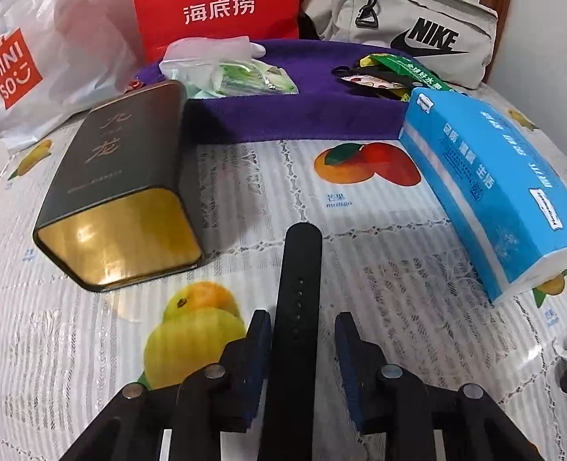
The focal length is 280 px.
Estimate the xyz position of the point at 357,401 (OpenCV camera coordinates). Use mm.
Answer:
(21, 49, 66)

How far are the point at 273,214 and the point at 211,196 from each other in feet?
0.146

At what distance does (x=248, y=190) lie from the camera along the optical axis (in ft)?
0.591

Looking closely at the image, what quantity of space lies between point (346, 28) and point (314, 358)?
0.413 meters

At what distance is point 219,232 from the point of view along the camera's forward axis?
6.27 inches

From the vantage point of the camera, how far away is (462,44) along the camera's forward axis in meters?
0.298

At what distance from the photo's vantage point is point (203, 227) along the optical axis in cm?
15.8

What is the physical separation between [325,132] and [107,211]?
0.564 feet

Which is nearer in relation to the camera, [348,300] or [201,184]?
[348,300]

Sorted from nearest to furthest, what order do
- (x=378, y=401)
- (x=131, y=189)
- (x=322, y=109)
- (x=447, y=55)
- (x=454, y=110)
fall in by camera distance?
(x=378, y=401) → (x=131, y=189) → (x=454, y=110) → (x=322, y=109) → (x=447, y=55)

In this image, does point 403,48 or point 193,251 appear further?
point 403,48

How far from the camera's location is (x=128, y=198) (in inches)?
3.76

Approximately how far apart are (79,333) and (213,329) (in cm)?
8.6

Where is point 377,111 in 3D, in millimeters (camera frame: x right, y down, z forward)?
(74, -98, 198)

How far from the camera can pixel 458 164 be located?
144 millimetres

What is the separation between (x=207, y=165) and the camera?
7.72 inches

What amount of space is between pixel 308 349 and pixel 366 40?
41.0 cm

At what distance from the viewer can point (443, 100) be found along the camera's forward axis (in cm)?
15.9

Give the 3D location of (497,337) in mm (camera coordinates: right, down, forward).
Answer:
(120, 58, 111)

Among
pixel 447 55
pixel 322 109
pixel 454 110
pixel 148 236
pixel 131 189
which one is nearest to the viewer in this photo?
pixel 131 189

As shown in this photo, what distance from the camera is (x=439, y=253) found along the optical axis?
14.9cm

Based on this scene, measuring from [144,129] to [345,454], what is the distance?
7.00 inches

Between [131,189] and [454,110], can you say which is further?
[454,110]
